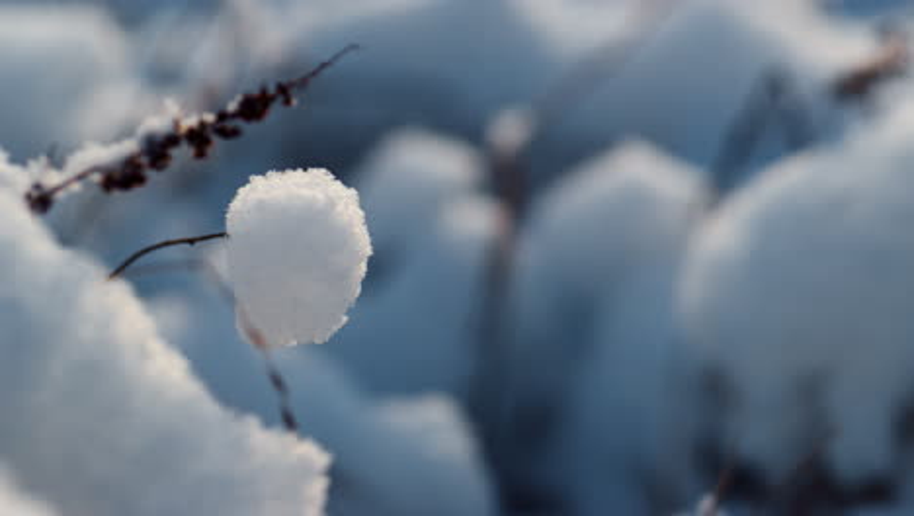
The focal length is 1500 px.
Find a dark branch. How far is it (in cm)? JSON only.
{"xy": [186, 135], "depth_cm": 27.7}
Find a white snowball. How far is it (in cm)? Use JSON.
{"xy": [295, 253], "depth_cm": 25.3}
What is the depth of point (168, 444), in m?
0.277
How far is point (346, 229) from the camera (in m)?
0.255
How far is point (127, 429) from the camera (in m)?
0.276
